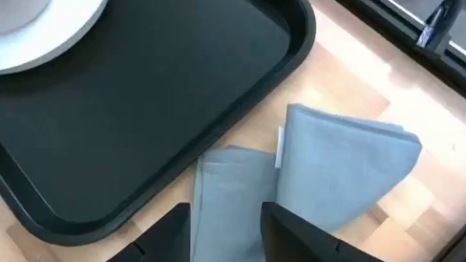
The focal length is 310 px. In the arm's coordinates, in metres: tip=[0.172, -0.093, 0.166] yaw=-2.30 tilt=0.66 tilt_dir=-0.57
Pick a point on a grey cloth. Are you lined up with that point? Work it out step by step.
Grey cloth: pixel (235, 170)
Where the gripper would land if lowered vertically: (237, 245)
Offset right in the image ~ 0.000 m
Offset up in the image ~ 0.068 m
Image right, in the arm's axes = (cos(yaw), sin(yaw)) = (cos(-2.30), sin(-2.30)) = (-0.666, -0.746)
Image up, in the arm's axes = (-sin(yaw), cos(yaw)) = (0.746, -0.666)
Move = offset right * image right + offset up * image up = 0.000 * (-0.666, -0.746) + 0.068 * (0.746, -0.666) = (0.051, -0.045) m
Target = tip + move = (0.172, -0.093) + (0.051, -0.045) = (0.223, -0.138) m
Length of the move = sqrt(0.051**2 + (-0.045)**2) = 0.068 m
Lined up (within 0.02 m)? 0.068 >= 0.02, so no
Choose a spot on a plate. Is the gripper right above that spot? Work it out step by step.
Plate: pixel (8, 53)
Where the gripper would land if lowered vertically: (237, 245)
Offset right in the image ~ -0.248 m
Offset up in the image ~ 0.205 m
Image right, in the arm's axes = (cos(yaw), sin(yaw)) = (cos(-2.30), sin(-2.30)) = (-0.666, -0.746)
Image up, in the arm's axes = (-sin(yaw), cos(yaw)) = (0.746, -0.666)
Move = offset right * image right + offset up * image up = -0.248 * (-0.666, -0.746) + 0.205 * (0.746, -0.666) = (0.318, 0.048) m
Target = tip + move = (0.172, -0.093) + (0.318, 0.048) = (0.490, -0.045) m
Length of the move = sqrt(0.318**2 + 0.048**2) = 0.322 m
Lined up (within 0.02 m)? 0.322 >= 0.02, so no
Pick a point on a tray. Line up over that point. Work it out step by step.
Tray: pixel (84, 129)
Where the gripper would land if lowered vertically: (237, 245)
Offset right in the image ~ -0.154 m
Offset up in the image ~ 0.115 m
Image right, in the arm's axes = (cos(yaw), sin(yaw)) = (cos(-2.30), sin(-2.30)) = (-0.666, -0.746)
Image up, in the arm's axes = (-sin(yaw), cos(yaw)) = (0.746, -0.666)
Move = offset right * image right + offset up * image up = -0.154 * (-0.666, -0.746) + 0.115 * (0.746, -0.666) = (0.188, 0.038) m
Target = tip + move = (0.172, -0.093) + (0.188, 0.038) = (0.360, -0.055) m
Length of the move = sqrt(0.188**2 + 0.038**2) = 0.192 m
Lined up already (within 0.02 m)? 0.192 >= 0.02, so no
